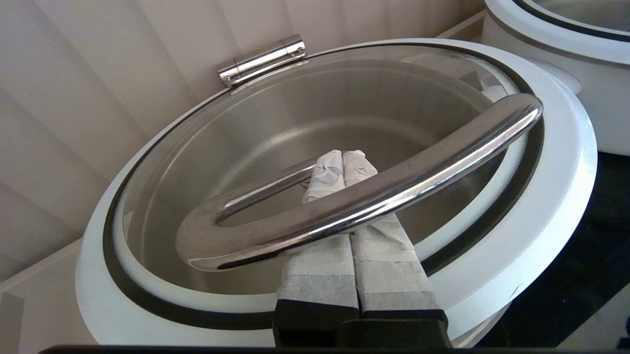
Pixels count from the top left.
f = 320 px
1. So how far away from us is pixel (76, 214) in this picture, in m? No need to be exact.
0.44 m
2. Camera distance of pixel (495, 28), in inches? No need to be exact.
14 in
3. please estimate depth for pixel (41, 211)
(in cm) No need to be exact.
42 cm
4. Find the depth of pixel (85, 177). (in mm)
416 mm
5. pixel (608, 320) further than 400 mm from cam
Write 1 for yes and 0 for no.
0
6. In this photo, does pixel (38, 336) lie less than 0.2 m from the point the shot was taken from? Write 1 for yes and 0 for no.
0
